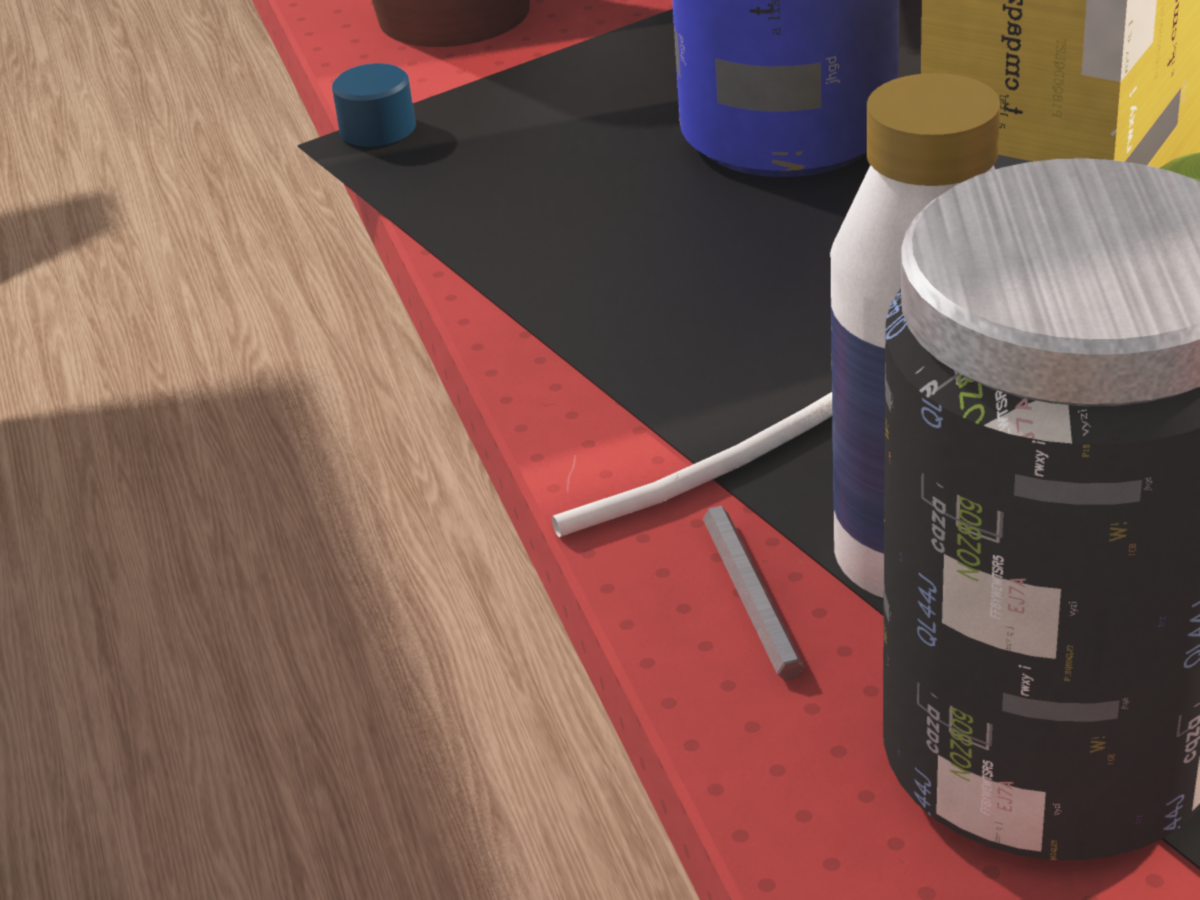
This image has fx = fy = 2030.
(1) the depth at the cylinder at (373,105) in centimetres?
Solution: 73.5 centimeters.
(2) gripper aperture needed for the cylinder at (373,105) in centimetres?
Solution: About 2.8 centimeters.
(3) Taking depth into account, what's the distance between the driver bit at (753,594) and the jar at (1046,509) in centimetres?
Solution: My estimate is 14.5 centimeters.
(4) How far off is the jar at (1046,509) from whoever took this picture in centimetres?
Solution: Somewhere near 38.7 centimeters.
